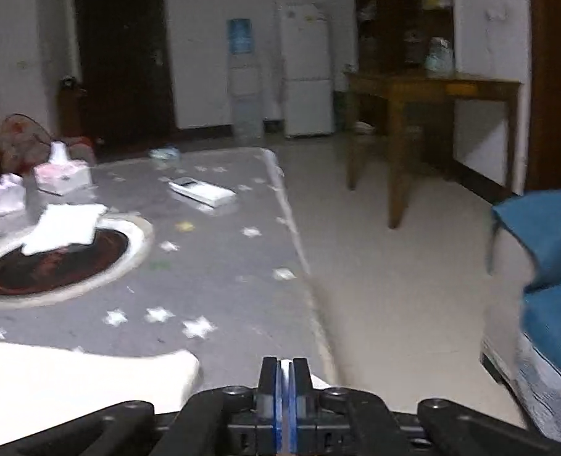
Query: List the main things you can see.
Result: Grey table with stars, tissue boxes, white cloth, fan, water dispenser, fridge, wooden table, blue-covered seat, gripper.
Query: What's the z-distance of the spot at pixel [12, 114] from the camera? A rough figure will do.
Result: 381 cm
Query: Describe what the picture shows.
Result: A robot gripper is beside a grey, star-patterned table in a room with a water dispenser, a white fridge, a wooden table and a seat with a blue cover.
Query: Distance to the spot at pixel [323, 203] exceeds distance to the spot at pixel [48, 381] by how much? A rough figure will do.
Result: 248 cm
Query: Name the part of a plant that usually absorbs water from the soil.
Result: The roots usually absorb water from the soil.
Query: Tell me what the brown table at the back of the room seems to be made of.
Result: It seems to be made of wood.
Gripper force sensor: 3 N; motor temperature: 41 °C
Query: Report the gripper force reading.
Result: The gripper force reading is 3 N.
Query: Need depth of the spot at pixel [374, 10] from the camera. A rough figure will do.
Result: 429 cm
